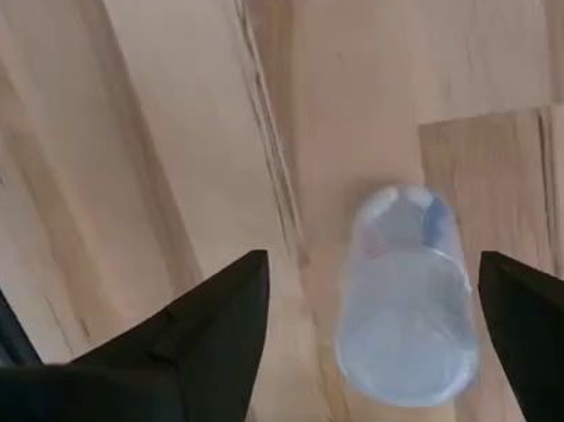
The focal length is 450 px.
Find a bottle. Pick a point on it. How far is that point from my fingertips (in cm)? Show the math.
Where the fingertips would meet: pixel (380, 268), depth ~ 10.9 cm
Bottle: pixel (405, 330), depth ~ 9.5 cm
Forward = object depth - fingertip depth = 9.5 - 10.9 = -1.4 cm
Right of the fingertips ~ 0.4 cm
Down from the fingertips ~ 1.1 cm
Distance = sqrt(forward**2 + right**2 + down**2) = sqrt((-1.4)**2 + 0.4**2 + 1.1**2) = 1.8 cm
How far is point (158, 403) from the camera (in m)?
0.05
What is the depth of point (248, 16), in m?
0.13
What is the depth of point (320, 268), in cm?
16.5
